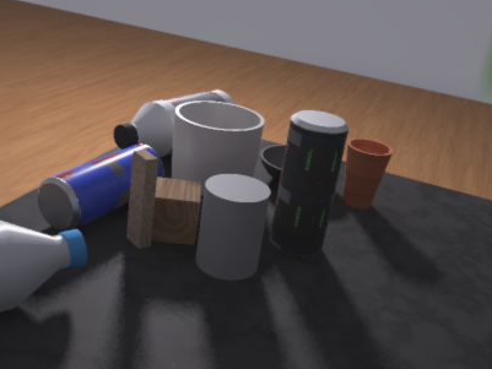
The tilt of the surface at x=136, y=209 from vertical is 1°.
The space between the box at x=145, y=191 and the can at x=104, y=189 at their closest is 2.9 cm.
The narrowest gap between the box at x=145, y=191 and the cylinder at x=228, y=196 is 4.4 cm.
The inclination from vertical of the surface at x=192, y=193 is 90°.
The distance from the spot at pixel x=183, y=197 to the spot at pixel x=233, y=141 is 11.6 cm.
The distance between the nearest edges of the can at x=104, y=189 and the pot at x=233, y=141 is 3.0 cm.
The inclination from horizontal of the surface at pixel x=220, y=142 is 89°.
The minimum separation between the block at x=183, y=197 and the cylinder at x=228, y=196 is 0.9 cm.
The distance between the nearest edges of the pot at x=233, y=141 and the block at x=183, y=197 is 6.2 cm.
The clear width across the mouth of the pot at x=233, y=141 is 9.4 cm.
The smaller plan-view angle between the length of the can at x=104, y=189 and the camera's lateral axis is 60°.
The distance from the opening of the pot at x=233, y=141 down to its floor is 7.6 cm.
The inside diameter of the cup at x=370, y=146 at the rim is 4.6 cm.
